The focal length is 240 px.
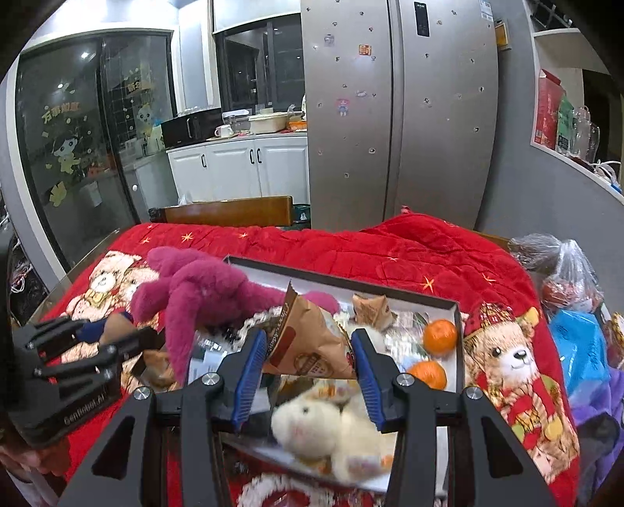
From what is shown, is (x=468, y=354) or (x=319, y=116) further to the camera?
(x=319, y=116)

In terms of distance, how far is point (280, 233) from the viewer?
0.434 meters

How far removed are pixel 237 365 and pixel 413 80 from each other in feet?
3.695

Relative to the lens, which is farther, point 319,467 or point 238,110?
point 238,110

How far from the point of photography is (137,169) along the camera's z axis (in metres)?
1.513

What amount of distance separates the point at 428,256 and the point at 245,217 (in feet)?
1.382

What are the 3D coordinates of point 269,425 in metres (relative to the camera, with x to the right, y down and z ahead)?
(-0.029, 0.122, 0.158)

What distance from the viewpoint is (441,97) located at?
69.8cm

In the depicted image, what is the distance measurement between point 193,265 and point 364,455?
0.649 feet

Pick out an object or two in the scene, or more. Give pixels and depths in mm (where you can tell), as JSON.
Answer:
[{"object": "dark tray", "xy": [457, 312], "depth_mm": 229}, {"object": "blue packet", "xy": [577, 343]}, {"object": "brown triangular snack packet", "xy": [312, 339], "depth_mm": 99}, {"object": "cream plush", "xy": [328, 429], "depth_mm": 133}]

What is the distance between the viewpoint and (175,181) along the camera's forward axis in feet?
5.873

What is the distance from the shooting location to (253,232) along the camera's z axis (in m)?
0.433

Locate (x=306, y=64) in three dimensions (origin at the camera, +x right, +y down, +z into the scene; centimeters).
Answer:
(-0.2, -89.2, 75.9)

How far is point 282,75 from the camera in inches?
57.92

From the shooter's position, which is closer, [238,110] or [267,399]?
[267,399]

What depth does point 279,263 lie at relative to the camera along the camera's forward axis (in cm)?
36.9

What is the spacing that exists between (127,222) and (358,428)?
7.090ft

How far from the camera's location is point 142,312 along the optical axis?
16.7 centimetres
